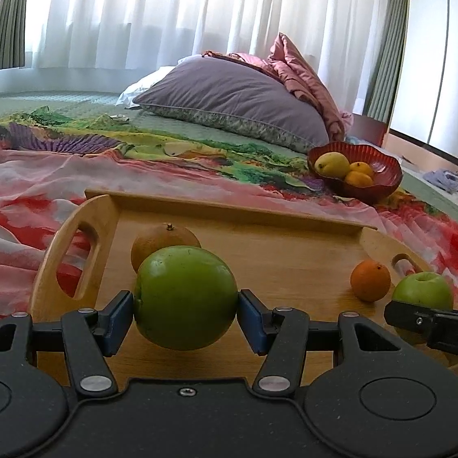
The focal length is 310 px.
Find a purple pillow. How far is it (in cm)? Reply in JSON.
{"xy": [229, 96], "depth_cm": 90.5}
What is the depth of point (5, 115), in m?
0.782
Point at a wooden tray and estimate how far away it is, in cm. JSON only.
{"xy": [269, 259], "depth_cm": 28.2}
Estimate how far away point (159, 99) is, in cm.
95.8
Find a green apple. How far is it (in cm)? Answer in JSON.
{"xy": [185, 297], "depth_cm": 13.1}
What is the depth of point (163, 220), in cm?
31.4
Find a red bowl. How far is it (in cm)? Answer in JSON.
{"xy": [379, 169], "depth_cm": 56.8}
